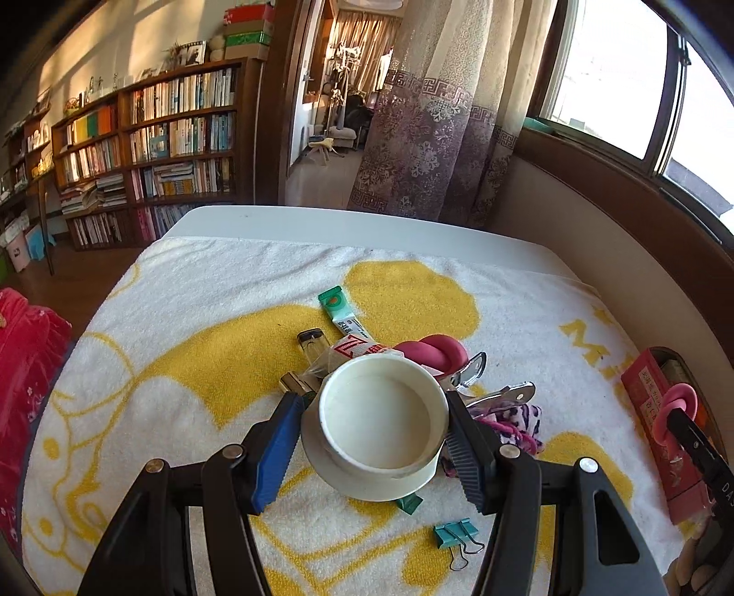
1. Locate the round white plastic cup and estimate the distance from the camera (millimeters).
(383, 424), 99 mm
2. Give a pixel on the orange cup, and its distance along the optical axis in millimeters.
No orange cup in this image.
